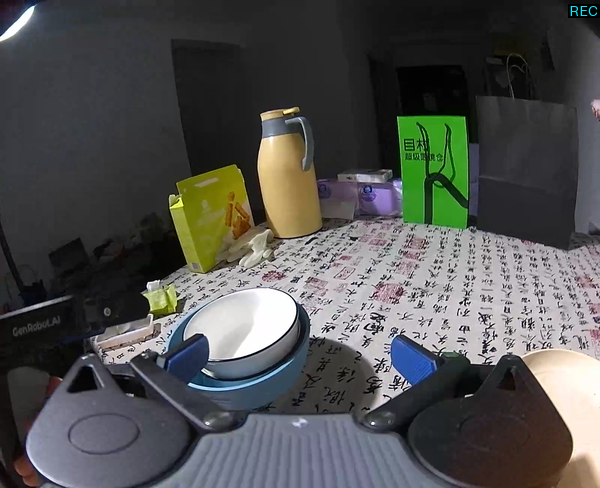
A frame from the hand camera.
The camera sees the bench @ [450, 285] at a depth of 0.4 metres.
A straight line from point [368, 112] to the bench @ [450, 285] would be 3.2 metres long.
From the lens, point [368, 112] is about 2.9 metres away.
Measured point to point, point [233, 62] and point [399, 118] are 3.3 metres apart.
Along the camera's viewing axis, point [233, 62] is 2.7 metres out.
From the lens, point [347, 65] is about 2.3 metres away.
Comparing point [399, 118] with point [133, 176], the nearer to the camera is point [399, 118].
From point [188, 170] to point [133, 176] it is 0.7 metres.
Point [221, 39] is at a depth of 2.4 metres.
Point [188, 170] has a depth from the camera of 2.7 metres.
